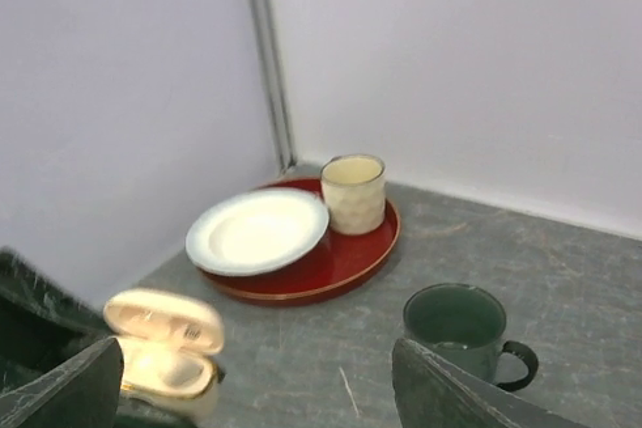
Is the dark green ceramic mug to the gripper's left or to its right? Answer in JSON. -> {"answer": "right"}
In which direction and by how much should the end effector translate sideways to align with the case? [centimeters] Answer in JSON. Count right as positive. -> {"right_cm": -3.6}
how far is the case in front of gripper along the direction its pointing
[centimeters] Answer in JSON. -> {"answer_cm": 4.1}
In the approach direction, what's the distance between the fingertips and the dark green ceramic mug? [centimeters] Answer in JSON. -> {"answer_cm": 22.4}
